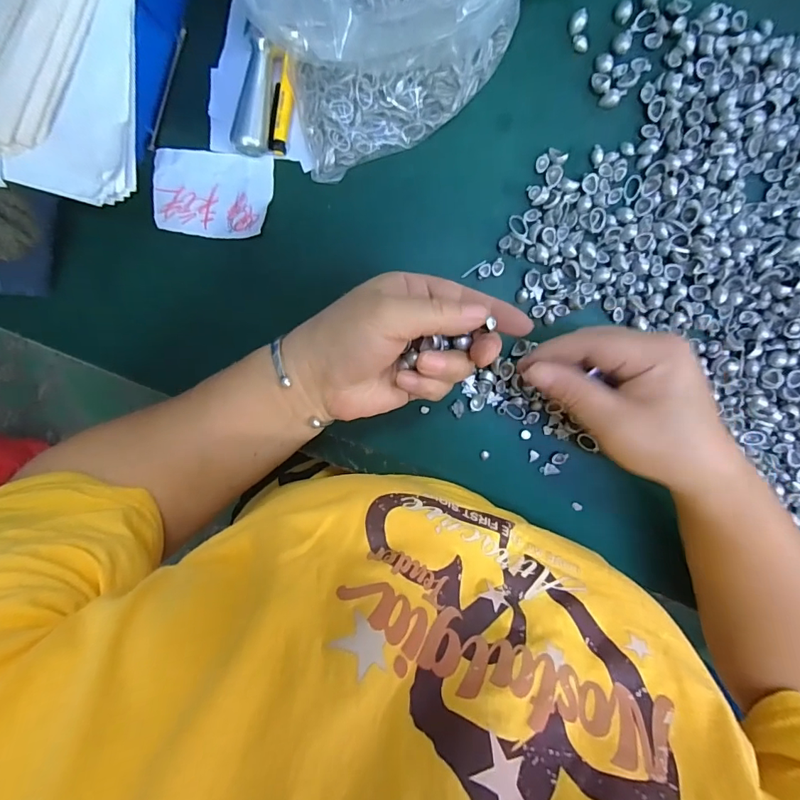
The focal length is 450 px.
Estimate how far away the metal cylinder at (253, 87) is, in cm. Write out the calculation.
Opposite edges: (256, 34), (248, 155)
Actual size ~ 7.5 cm
Size in the image = sqrt((256 - 248)**2 + (155 - 34)**2) = 121 px
Depth = focal length * actual size / size in the image = 450 * 7.5 / 121 = 27.9 cm
